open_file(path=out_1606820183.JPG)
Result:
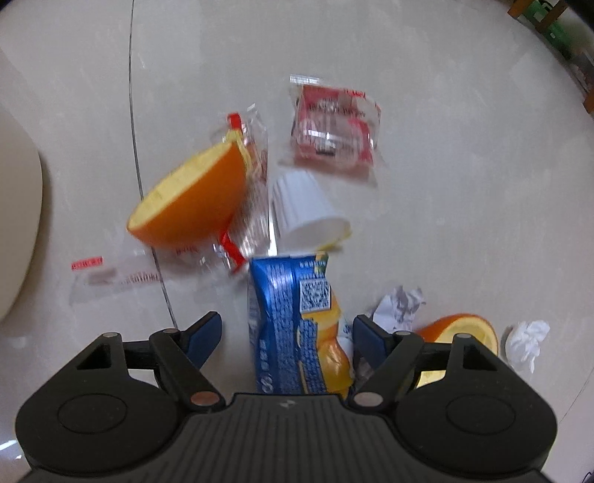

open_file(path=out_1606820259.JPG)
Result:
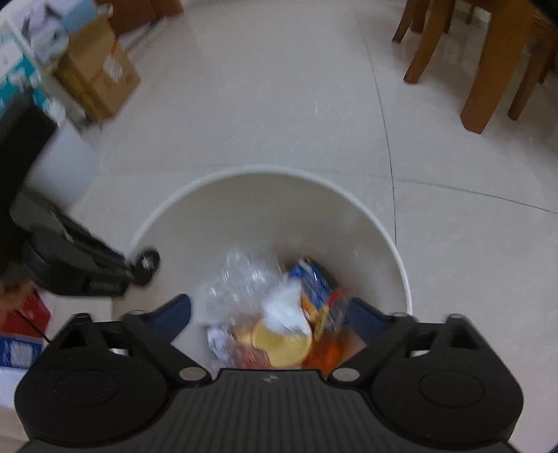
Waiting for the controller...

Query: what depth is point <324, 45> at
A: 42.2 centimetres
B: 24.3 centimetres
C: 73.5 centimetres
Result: C
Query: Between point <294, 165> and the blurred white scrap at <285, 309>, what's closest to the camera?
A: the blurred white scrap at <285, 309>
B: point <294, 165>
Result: A
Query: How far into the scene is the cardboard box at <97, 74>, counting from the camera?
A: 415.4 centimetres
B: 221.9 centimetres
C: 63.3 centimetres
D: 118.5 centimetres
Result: C
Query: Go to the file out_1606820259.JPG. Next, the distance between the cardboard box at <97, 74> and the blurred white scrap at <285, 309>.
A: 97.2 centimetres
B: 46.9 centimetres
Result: A
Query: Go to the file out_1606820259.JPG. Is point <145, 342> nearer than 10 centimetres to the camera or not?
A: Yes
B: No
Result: A
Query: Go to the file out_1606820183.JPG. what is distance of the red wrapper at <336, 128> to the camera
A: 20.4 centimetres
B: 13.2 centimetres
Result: A
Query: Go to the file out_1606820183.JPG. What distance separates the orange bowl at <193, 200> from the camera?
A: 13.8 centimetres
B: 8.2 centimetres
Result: A
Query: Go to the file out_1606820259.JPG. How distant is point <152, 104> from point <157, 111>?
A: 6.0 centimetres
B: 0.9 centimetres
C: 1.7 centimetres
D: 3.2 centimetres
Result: A
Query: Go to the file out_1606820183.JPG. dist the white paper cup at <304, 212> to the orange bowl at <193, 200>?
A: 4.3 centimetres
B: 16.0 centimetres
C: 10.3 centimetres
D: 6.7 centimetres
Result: D
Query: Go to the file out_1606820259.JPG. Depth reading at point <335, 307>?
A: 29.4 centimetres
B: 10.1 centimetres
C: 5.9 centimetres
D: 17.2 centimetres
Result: A
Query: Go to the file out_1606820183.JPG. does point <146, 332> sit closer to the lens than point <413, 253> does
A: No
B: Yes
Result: B
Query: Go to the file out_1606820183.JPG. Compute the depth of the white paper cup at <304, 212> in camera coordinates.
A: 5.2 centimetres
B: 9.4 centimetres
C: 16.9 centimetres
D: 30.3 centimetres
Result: C
